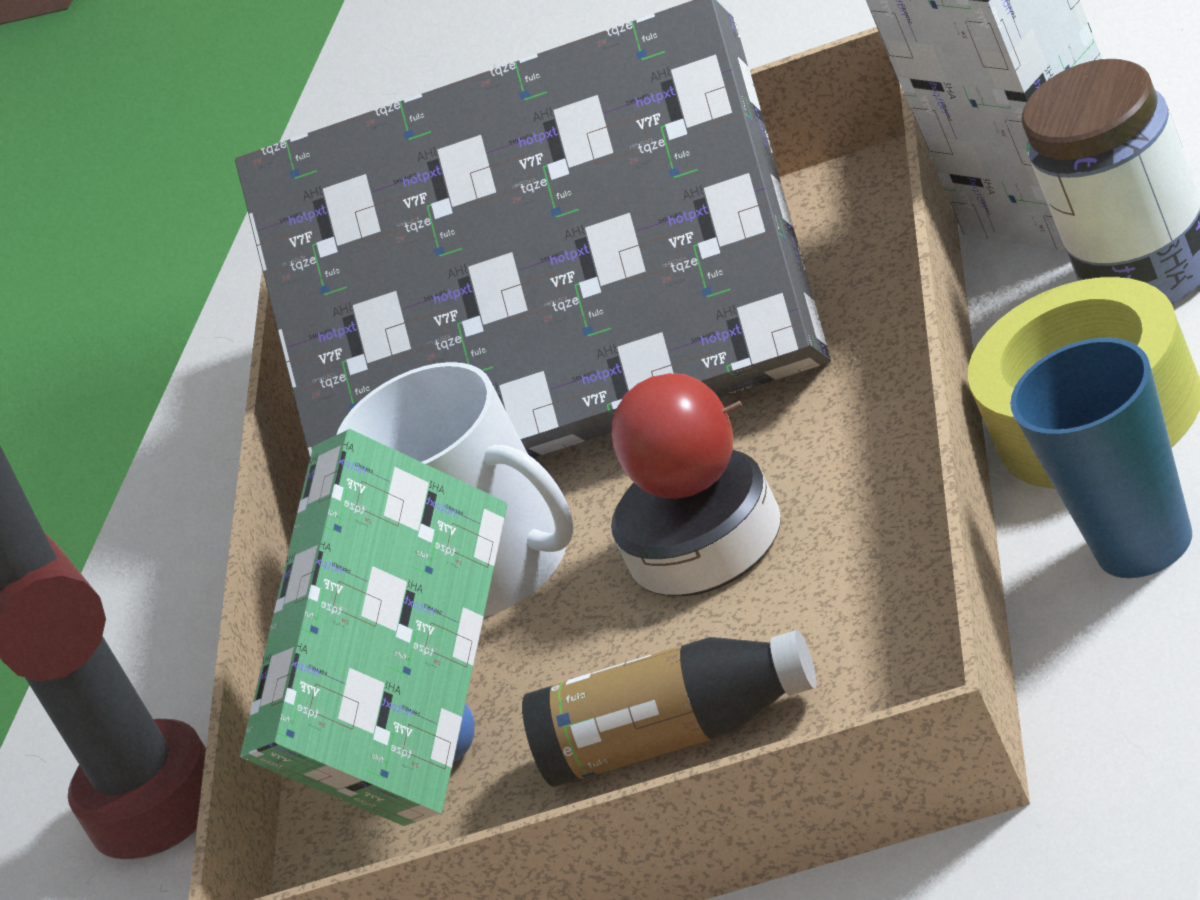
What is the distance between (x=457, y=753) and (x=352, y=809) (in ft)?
0.21

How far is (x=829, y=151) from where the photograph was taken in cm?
243.5

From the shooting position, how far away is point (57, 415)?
410.0 cm

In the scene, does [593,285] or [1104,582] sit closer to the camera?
[1104,582]

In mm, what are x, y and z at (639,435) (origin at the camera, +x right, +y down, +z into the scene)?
(20, -7, 2135)

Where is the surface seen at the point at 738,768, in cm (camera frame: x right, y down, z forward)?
(6.4, 14.8, 193.4)

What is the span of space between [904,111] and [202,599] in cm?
47.8

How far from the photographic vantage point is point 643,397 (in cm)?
214.2

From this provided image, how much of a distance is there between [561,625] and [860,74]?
413 millimetres

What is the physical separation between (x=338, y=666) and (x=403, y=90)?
75.9cm

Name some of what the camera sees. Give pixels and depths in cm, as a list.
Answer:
- can (698, 531): 214.6 cm
- box (542, 234): 228.0 cm

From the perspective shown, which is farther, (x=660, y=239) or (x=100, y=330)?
(x=100, y=330)

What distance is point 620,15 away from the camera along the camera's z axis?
2.67 metres

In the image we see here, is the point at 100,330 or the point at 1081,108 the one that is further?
the point at 100,330

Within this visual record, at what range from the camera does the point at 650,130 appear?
227.2 cm

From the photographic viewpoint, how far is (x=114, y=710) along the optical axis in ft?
7.03

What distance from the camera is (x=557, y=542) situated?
2.19 meters

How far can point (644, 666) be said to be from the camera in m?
2.05
